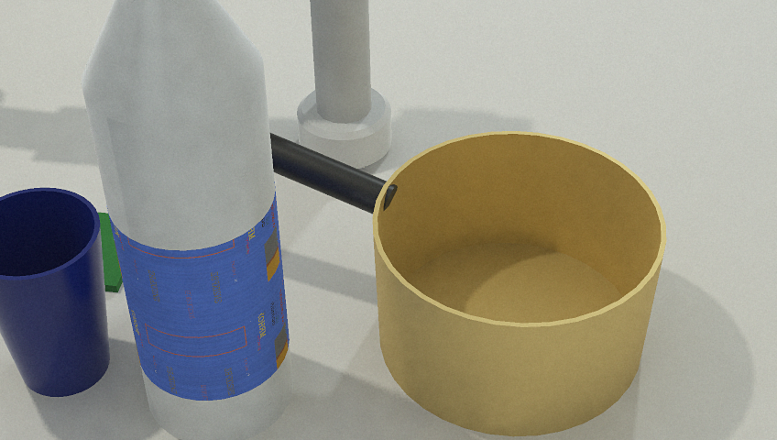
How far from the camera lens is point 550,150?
80.6 centimetres

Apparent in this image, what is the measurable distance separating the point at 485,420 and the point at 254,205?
0.649 ft

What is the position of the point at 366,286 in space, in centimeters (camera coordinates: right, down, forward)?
(-1.5, 4.4, 83.8)

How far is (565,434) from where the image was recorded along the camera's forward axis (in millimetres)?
745

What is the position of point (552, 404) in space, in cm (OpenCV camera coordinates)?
(9.3, 10.5, 72.6)

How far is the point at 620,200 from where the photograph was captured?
79.0cm

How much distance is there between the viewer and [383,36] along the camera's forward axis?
1.057 m

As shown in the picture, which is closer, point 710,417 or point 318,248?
point 710,417

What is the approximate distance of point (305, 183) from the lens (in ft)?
2.552

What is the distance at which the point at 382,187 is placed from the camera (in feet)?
2.513

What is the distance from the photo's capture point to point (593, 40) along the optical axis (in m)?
1.048

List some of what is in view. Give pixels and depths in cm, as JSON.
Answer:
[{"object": "pot", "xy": [505, 263], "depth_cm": 84.6}]

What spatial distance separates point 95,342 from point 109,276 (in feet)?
0.298

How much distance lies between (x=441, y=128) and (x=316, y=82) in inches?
4.44

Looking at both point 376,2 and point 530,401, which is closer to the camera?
point 530,401

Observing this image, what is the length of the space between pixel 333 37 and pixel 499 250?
18.2 cm

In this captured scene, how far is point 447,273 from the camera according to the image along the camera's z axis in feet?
2.756

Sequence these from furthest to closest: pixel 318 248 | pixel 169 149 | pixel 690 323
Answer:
1. pixel 318 248
2. pixel 690 323
3. pixel 169 149
